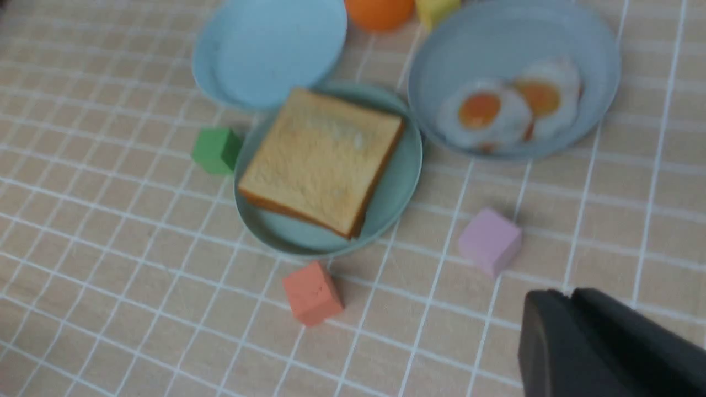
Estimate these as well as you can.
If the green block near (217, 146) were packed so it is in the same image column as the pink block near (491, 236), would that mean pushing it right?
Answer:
yes
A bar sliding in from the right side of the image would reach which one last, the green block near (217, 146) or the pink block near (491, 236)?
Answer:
the green block
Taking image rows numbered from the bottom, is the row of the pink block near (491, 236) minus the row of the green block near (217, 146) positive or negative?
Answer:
negative
